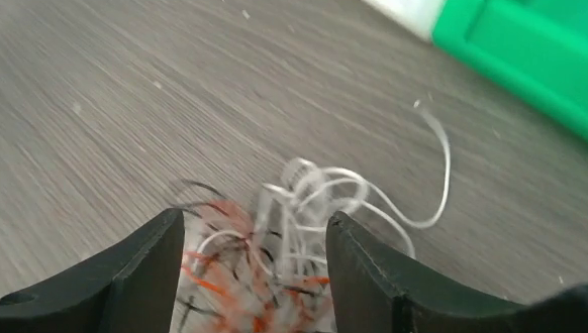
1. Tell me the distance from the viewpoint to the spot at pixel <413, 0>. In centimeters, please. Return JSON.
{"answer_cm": 20}
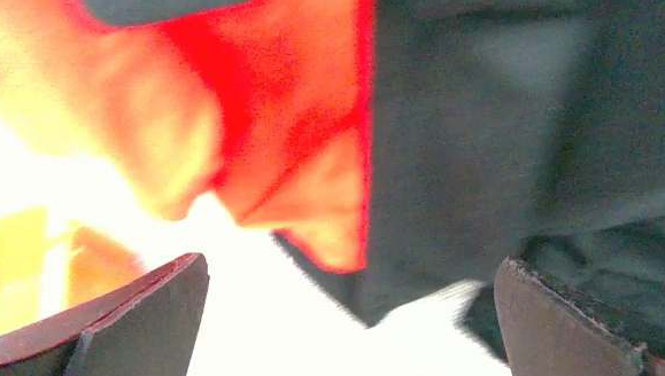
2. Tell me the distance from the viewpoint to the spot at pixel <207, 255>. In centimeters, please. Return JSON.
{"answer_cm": 32}
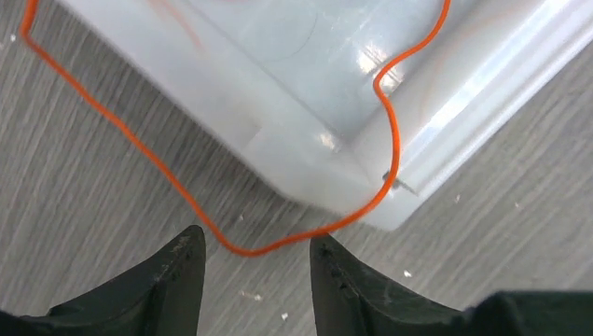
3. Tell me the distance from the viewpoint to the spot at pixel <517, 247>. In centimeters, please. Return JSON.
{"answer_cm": 17}
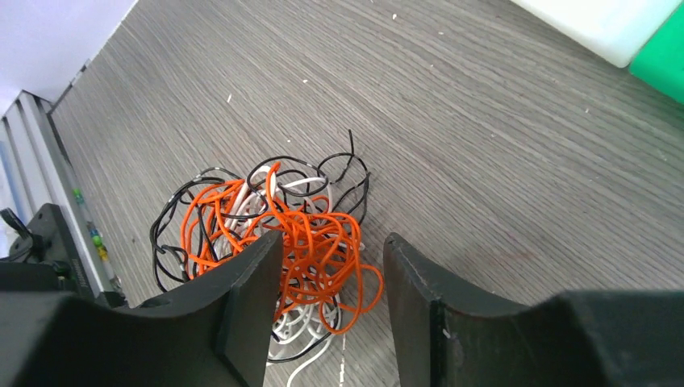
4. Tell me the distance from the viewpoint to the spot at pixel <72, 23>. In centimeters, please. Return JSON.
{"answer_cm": 44}
